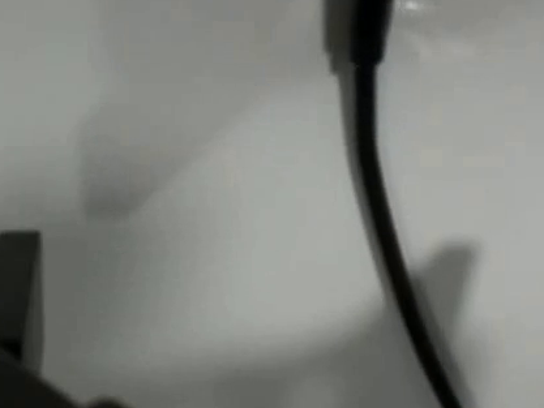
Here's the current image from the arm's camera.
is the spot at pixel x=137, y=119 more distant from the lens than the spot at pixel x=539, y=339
no

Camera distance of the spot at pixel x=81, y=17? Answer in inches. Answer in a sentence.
Seen from the camera, the spot at pixel x=81, y=17 lies at a depth of 6.3 in.

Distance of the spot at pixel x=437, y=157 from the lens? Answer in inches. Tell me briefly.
The depth of the spot at pixel x=437, y=157 is 7.4 in.

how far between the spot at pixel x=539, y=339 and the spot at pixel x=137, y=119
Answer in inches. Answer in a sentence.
The real-world distance between the spot at pixel x=539, y=339 and the spot at pixel x=137, y=119 is approximately 3.9 in.

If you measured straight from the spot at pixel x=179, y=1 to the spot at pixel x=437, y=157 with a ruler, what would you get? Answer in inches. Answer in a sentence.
The spot at pixel x=437, y=157 lies at a distance from the spot at pixel x=179, y=1 of about 2.3 in.

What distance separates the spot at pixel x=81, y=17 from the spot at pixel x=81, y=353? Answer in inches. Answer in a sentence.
The spot at pixel x=81, y=353 lies at a distance from the spot at pixel x=81, y=17 of about 2.8 in.

